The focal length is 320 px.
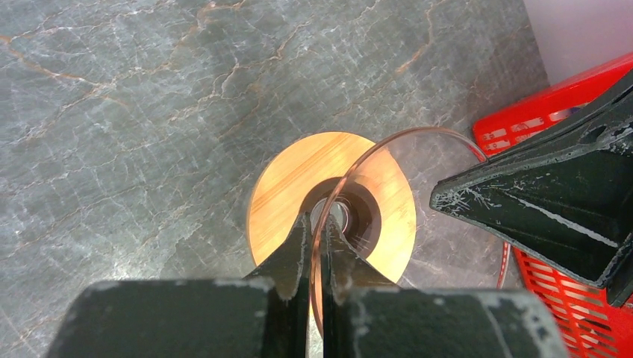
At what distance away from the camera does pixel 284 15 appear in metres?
0.357

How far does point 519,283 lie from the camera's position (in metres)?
0.474

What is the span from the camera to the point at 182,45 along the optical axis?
315mm

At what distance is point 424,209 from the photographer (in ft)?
1.361

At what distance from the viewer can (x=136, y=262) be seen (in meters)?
0.290

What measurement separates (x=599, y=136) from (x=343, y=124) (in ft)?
0.907

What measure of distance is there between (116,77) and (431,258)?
0.402m

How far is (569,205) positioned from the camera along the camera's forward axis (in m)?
0.137

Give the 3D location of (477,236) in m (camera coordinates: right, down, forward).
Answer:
(0.217, 0.080, 0.447)

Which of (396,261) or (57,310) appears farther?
(57,310)

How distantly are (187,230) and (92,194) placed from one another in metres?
0.086

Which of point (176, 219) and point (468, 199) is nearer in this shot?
point (468, 199)

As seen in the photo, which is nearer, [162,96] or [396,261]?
[396,261]

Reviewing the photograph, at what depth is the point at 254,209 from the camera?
18.9cm

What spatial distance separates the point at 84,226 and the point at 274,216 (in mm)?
197

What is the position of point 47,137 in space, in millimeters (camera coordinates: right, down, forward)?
(-232, -36, 270)

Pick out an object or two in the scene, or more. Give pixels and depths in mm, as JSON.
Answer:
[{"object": "collar", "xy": [290, 175], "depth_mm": 198}]

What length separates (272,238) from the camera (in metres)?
0.190
